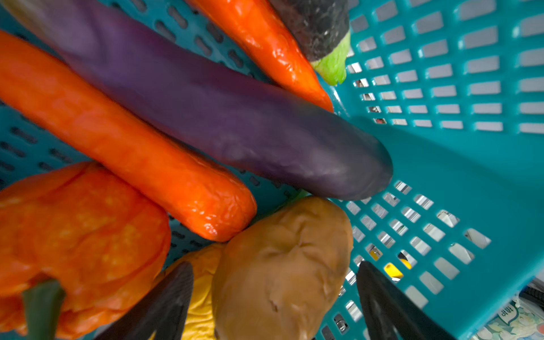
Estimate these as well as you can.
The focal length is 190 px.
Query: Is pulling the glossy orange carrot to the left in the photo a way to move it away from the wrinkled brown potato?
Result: yes
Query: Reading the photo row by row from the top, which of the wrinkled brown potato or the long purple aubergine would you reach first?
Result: the long purple aubergine
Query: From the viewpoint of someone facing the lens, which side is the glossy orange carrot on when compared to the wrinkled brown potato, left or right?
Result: right
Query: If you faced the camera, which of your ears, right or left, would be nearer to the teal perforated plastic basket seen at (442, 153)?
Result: left
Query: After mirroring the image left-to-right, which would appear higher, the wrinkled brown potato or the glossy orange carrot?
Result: the glossy orange carrot
